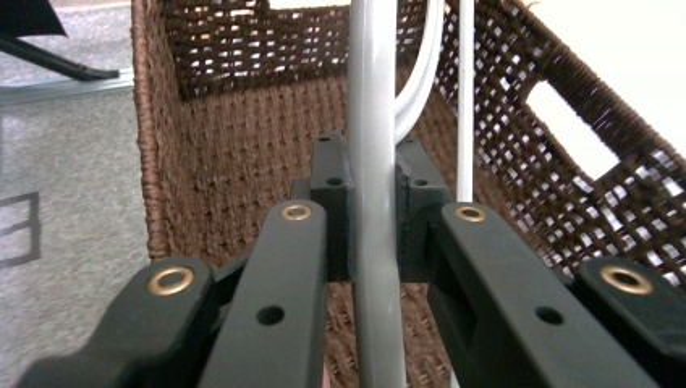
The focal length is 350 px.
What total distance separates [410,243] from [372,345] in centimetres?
3.0

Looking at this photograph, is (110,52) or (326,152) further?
(110,52)

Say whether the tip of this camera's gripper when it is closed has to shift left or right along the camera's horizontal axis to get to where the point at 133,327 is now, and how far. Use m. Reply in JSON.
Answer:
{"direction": "left", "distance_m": 0.036}

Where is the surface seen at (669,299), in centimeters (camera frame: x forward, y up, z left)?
(5.8, -1.7, -5.4)

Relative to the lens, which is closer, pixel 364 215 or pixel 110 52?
pixel 364 215

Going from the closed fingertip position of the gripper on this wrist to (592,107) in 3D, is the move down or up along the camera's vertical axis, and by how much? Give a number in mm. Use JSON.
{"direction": "up", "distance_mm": 51}

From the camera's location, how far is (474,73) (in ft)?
1.03

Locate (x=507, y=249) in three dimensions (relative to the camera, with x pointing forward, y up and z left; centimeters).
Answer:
(6.8, -1.1, -3.2)

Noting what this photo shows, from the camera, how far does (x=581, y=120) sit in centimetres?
23.1

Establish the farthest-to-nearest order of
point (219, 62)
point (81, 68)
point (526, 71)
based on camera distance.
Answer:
1. point (81, 68)
2. point (219, 62)
3. point (526, 71)

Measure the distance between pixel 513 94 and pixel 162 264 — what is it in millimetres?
288

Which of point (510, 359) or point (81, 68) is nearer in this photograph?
point (510, 359)

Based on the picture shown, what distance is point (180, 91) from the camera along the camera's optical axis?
0.30 m

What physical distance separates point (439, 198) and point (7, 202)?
1.10 meters

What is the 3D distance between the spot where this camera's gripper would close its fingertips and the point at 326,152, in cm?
1.3

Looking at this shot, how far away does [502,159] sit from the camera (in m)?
0.30

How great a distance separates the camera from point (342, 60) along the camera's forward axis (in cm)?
35.0

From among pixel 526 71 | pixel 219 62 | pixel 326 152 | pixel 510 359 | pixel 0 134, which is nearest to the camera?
pixel 510 359

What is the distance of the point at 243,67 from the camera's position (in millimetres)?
313

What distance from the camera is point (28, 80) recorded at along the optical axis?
3.350 ft

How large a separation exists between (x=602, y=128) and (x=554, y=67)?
5.4 cm

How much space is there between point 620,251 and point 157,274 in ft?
0.88

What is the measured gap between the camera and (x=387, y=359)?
94 millimetres

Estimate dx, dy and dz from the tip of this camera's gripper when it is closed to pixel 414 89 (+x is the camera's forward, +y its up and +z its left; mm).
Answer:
(14, 32, -20)

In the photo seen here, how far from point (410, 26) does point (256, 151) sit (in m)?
0.20

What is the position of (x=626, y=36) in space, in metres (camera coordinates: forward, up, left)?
(0.480, 0.218, -0.391)

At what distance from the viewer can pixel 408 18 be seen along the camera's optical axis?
0.34m
